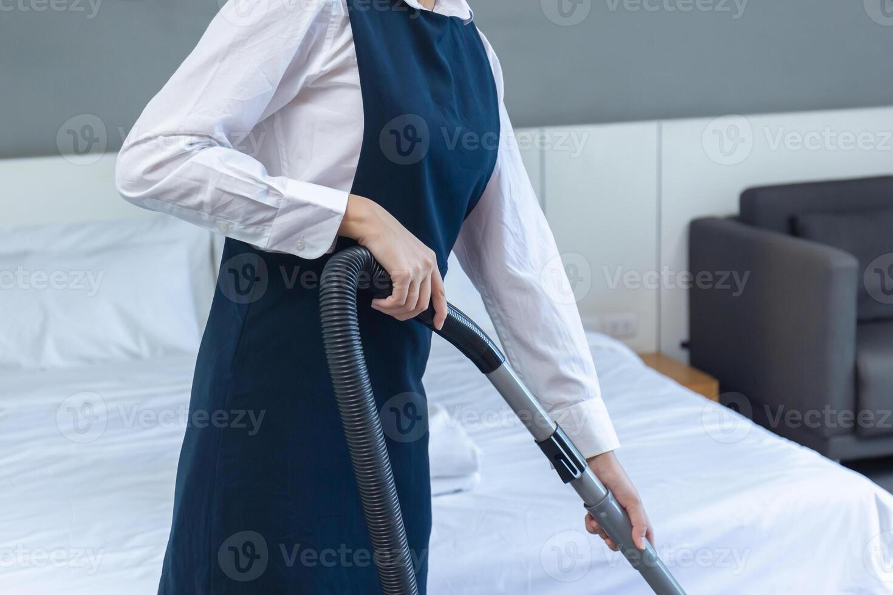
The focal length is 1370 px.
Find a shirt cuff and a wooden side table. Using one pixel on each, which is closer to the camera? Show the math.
Shirt cuff: at (307, 220), depth ≈ 178.2 cm
Wooden side table: at (684, 374), depth ≈ 408.9 cm
Comparison: 178.2 < 408.9
Closer to the camera: shirt cuff
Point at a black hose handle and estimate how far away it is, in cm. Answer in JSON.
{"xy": [451, 326], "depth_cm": 190.3}
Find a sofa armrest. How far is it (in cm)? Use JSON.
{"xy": [776, 324], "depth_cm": 392.8}
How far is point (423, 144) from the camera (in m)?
1.874
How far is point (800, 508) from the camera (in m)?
2.602
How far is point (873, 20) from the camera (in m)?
4.601
